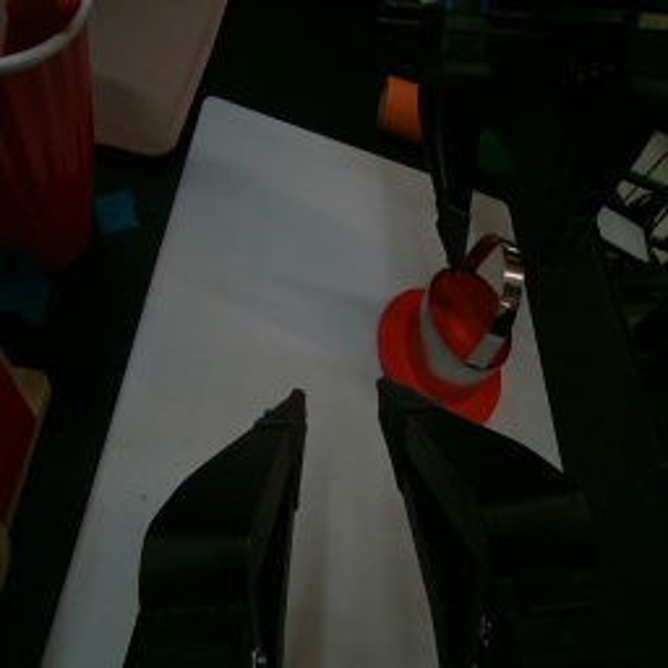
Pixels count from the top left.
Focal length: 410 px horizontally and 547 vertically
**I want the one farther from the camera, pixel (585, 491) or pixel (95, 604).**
pixel (585, 491)

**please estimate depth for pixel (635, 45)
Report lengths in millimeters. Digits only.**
184

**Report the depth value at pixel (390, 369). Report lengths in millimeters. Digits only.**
264

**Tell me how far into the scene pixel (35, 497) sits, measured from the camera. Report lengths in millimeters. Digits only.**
189

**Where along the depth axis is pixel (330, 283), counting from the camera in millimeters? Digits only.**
291

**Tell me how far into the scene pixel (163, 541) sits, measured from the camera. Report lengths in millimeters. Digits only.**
71

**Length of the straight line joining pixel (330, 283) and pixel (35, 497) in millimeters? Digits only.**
191

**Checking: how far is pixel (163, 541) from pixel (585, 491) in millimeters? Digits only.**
295

